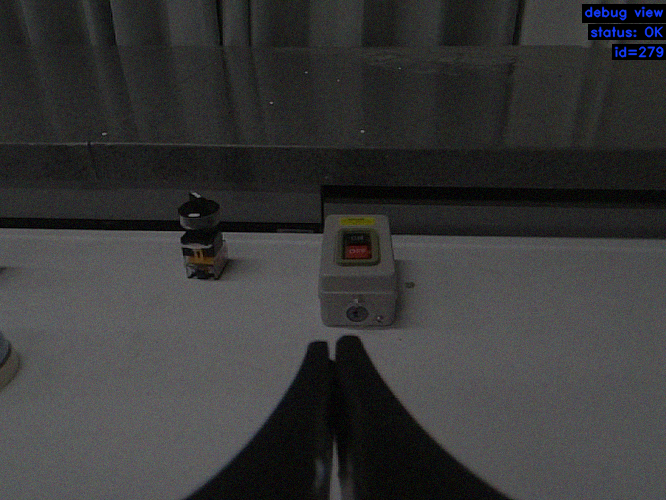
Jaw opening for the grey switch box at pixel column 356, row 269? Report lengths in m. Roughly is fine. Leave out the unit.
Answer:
0.06
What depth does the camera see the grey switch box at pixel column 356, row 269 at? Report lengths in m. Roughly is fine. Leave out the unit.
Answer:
0.38
